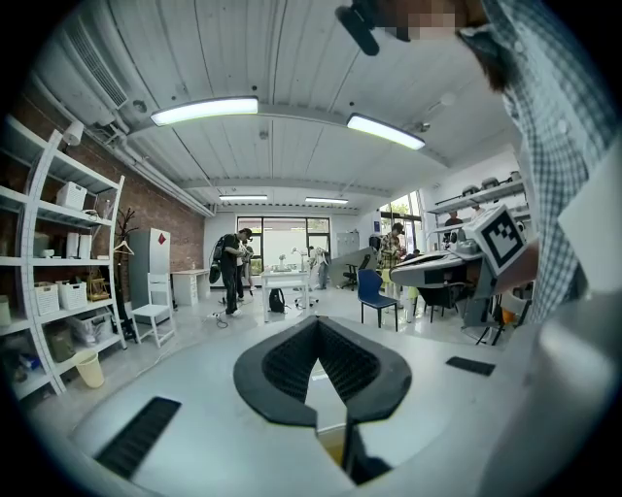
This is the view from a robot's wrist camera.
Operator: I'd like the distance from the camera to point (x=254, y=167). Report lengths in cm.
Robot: I'd say 270.5 centimetres.
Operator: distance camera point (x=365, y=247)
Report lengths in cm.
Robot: About 577.0 centimetres from the camera.
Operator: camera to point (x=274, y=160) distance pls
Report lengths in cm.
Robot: Close to 256.2 centimetres.
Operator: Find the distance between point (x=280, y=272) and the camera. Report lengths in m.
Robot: I'd say 2.561 metres.
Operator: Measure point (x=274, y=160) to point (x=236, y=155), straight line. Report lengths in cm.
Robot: They're about 72.0 centimetres apart.
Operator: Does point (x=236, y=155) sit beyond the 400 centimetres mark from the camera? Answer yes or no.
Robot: no
